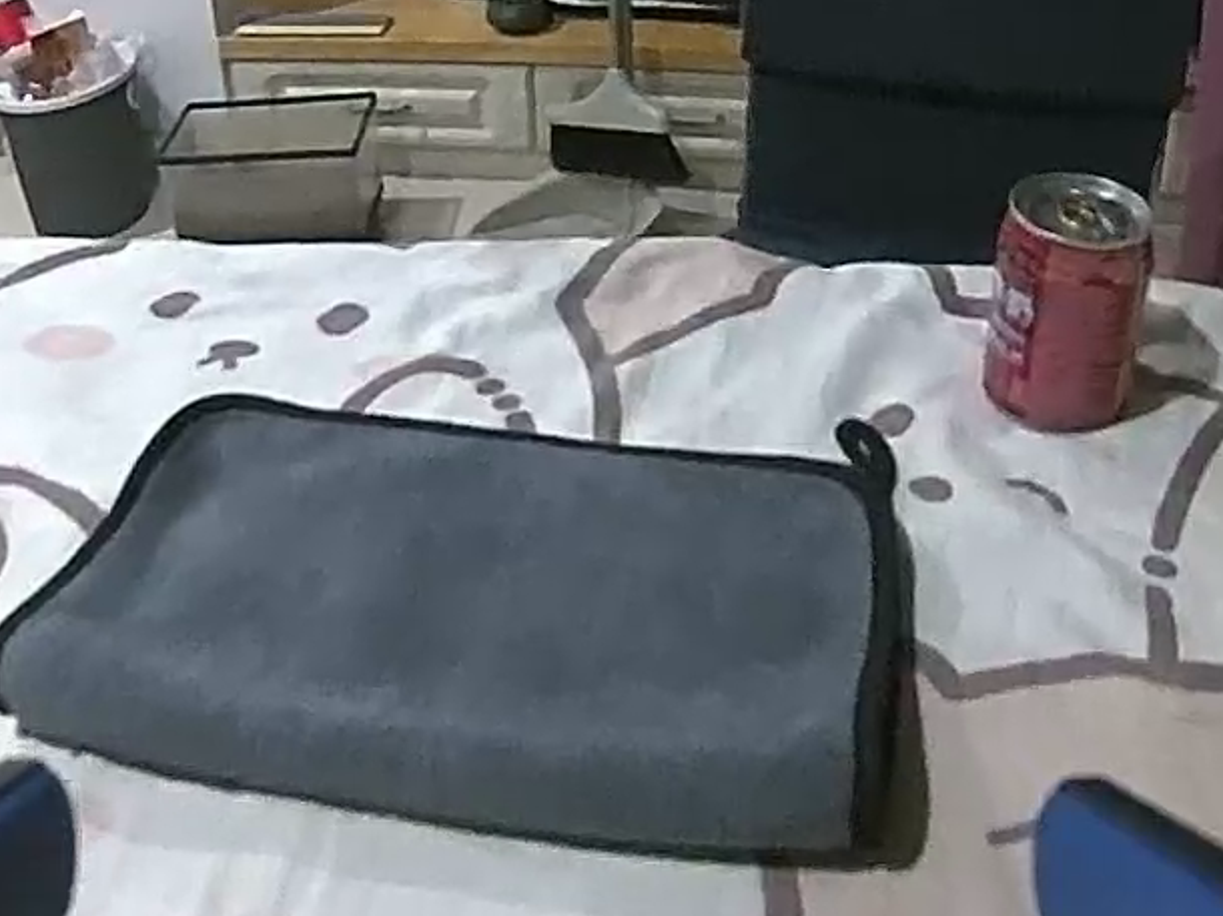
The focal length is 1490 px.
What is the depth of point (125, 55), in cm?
220.6
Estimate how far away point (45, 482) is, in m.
0.597
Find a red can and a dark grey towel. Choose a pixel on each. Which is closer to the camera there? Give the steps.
Red can: pixel (1075, 233), depth ≈ 55.2 cm
Dark grey towel: pixel (562, 640), depth ≈ 49.8 cm
Comparison: 49.8 < 55.2
Closer: dark grey towel
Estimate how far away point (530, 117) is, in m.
2.233
